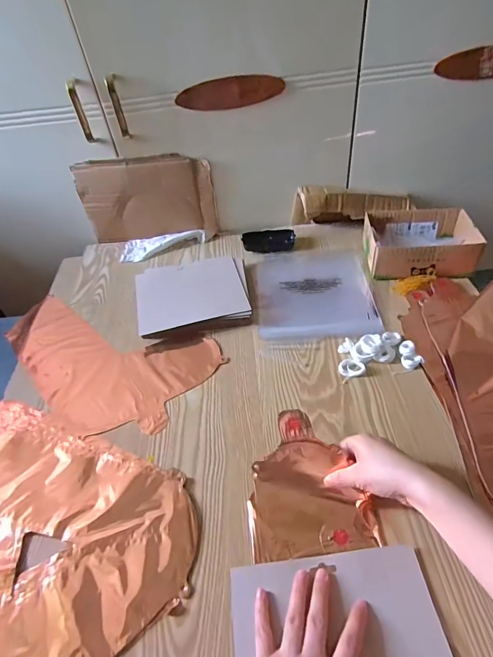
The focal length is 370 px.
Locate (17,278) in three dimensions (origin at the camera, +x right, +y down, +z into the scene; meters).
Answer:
(-0.656, -0.144, 1.064)

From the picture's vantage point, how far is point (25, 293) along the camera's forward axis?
109.1cm

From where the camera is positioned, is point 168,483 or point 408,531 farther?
point 168,483

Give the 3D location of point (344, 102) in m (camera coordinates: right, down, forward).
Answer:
(0.188, -0.433, 0.713)

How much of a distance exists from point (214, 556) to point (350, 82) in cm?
78.9

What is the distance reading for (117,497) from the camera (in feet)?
1.497

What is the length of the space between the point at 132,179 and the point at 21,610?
0.721 meters

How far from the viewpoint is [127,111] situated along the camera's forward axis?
68.0 cm

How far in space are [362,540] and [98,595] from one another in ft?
0.937

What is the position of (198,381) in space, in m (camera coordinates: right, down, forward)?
(-0.074, 0.082, 0.577)

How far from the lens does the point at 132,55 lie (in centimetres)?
64.1

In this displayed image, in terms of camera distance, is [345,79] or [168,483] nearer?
[168,483]

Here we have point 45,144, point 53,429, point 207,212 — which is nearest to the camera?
point 53,429

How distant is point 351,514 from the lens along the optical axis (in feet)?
1.371

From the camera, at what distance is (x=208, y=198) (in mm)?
812

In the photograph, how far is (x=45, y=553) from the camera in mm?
420

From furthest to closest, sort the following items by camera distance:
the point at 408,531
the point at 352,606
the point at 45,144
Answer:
the point at 45,144
the point at 408,531
the point at 352,606

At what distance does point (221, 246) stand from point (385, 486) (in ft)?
1.949

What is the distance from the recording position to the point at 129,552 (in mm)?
415

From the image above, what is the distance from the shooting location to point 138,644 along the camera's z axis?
1.186ft

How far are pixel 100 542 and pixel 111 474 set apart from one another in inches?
3.10

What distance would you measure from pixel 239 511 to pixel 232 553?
1.69 inches

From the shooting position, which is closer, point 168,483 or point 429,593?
point 429,593
